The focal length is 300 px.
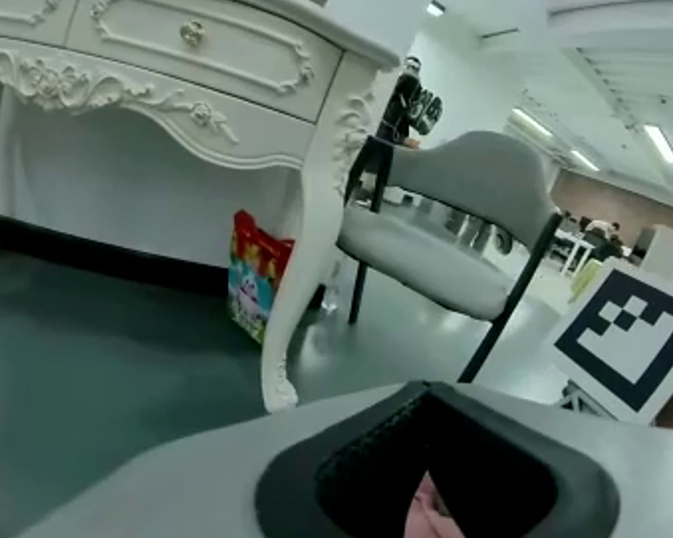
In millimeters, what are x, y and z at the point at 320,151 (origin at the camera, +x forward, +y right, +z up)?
(453, -30, 181)

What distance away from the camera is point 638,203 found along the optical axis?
3.732 meters

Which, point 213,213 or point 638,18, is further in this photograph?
point 638,18

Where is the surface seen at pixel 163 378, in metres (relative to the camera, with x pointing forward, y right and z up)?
(0.664, -0.397, -0.248)

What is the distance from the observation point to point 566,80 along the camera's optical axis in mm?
2803

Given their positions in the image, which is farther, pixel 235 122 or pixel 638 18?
pixel 638 18

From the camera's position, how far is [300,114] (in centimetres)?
41.7

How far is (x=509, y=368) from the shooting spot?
1097 mm

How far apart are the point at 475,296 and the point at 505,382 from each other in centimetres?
76.2

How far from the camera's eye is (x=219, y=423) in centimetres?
61.6

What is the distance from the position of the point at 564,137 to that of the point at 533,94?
1.024 meters

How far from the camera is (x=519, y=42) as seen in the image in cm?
256.7

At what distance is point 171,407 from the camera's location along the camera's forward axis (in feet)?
1.998

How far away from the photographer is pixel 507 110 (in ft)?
12.050

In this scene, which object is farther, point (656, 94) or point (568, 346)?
point (656, 94)

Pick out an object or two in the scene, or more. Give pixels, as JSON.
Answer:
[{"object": "grey chair", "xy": [451, 227]}, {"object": "white dressing table", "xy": [126, 30]}]

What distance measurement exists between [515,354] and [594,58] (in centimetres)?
373.5

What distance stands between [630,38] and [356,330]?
3.141 meters
